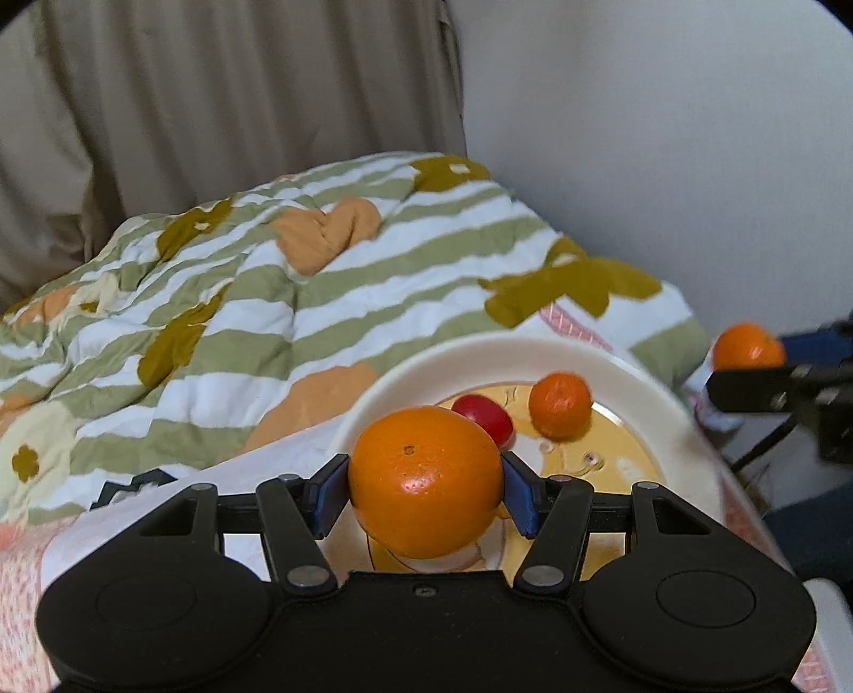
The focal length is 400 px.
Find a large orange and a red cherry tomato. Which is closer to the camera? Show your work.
Large orange: at (425, 470), depth ~ 12.4 cm
Red cherry tomato: at (501, 424), depth ~ 20.8 cm
Depths: 12.4 < 20.8
Closer: large orange
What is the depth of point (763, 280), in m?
0.449
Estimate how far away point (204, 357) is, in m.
0.479
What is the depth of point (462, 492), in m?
0.124
